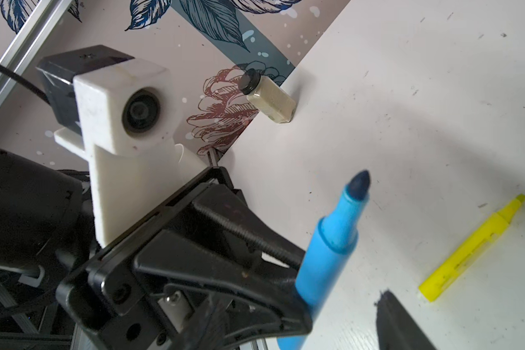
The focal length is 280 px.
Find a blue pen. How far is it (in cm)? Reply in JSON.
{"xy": [333, 242], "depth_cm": 8.9}
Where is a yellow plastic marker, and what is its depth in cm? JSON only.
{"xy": [487, 233], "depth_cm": 24.0}
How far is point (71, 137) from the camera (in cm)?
12.3
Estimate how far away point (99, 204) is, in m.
0.13
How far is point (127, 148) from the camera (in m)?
0.12
